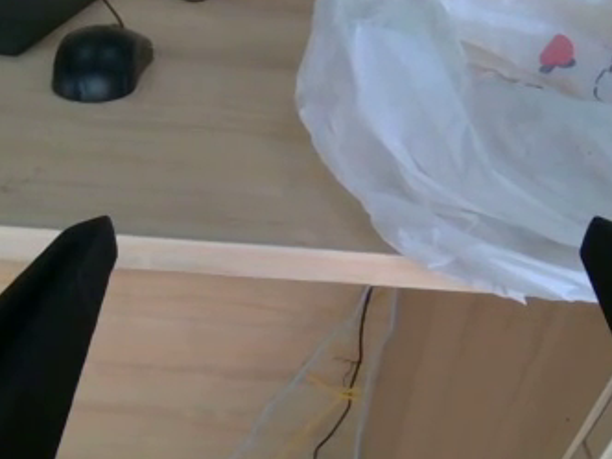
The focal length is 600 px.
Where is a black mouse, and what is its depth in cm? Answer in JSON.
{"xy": [102, 54], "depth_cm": 36.3}
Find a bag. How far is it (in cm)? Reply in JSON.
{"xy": [528, 100], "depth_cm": 20.4}
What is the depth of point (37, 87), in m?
0.371
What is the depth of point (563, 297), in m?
0.236
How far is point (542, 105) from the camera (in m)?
0.200
